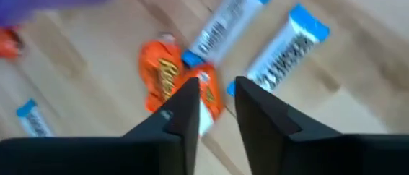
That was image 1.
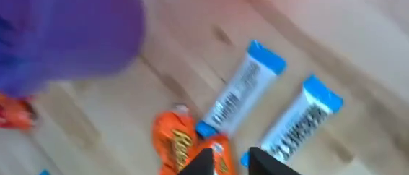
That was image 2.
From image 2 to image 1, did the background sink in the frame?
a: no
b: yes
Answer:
a
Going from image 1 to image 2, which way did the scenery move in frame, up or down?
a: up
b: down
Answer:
b
